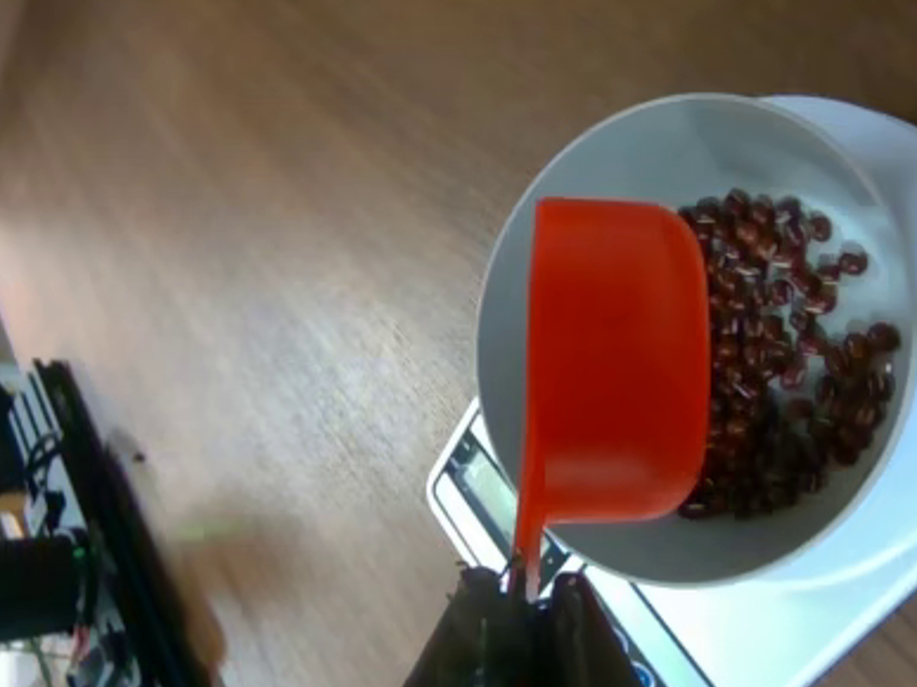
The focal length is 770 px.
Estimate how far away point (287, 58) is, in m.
0.462
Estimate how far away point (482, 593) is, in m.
0.085
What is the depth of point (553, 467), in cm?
10.0
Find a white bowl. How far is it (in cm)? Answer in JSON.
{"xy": [700, 143], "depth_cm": 20.5}
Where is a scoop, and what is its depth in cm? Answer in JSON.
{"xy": [617, 384], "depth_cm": 10.2}
